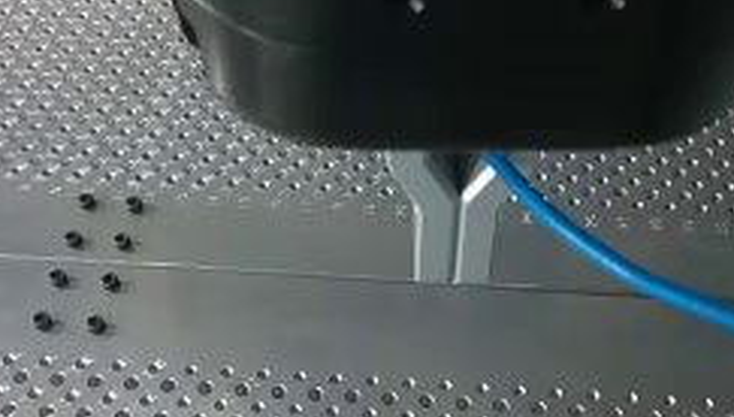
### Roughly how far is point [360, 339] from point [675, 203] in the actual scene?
8.8 inches

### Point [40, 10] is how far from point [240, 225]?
10.7 inches

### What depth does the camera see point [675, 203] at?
22.9 inches

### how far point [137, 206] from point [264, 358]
5.5 inches

